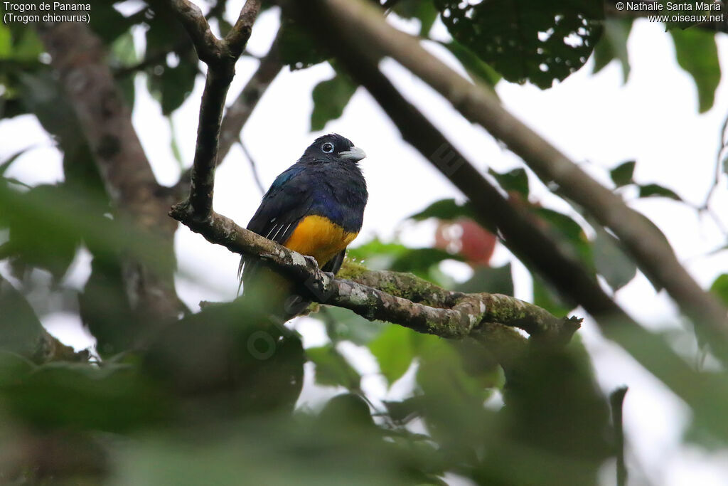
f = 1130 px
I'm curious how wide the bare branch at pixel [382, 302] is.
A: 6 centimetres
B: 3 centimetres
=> B
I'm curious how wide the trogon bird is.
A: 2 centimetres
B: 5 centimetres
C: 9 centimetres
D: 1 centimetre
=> C
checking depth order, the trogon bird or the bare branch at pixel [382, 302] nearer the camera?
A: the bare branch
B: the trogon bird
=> A
